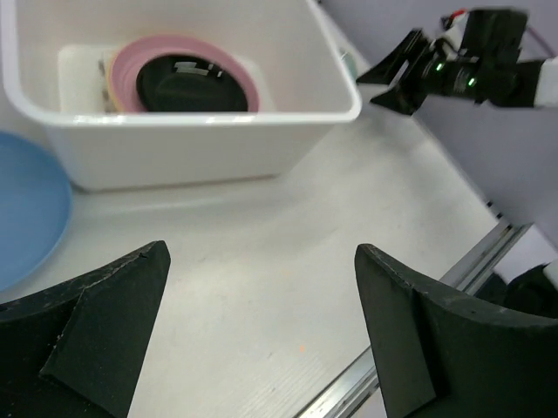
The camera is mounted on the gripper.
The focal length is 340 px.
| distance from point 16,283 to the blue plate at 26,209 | 0.087 m |
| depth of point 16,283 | 0.331 m |
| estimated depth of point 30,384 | 0.069 m |
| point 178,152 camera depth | 0.359 m |
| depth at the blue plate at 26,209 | 0.374 m |
